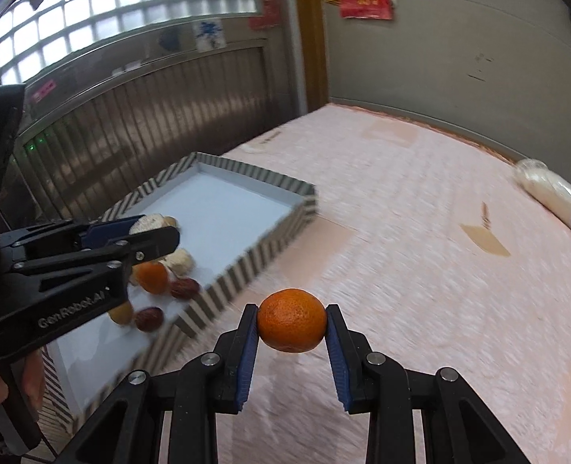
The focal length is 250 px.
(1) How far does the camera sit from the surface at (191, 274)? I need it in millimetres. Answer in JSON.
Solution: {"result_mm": 224}
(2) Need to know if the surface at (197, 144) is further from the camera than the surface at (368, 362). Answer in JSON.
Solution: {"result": true}
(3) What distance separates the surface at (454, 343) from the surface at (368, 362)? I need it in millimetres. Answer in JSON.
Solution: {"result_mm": 136}
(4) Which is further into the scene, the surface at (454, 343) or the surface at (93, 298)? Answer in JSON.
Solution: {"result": "surface at (454, 343)"}
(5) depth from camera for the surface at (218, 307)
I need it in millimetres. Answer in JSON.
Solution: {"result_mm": 187}
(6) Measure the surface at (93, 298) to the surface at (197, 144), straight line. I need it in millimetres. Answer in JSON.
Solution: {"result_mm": 522}
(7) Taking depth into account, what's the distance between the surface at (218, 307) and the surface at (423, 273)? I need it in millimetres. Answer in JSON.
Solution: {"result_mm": 182}
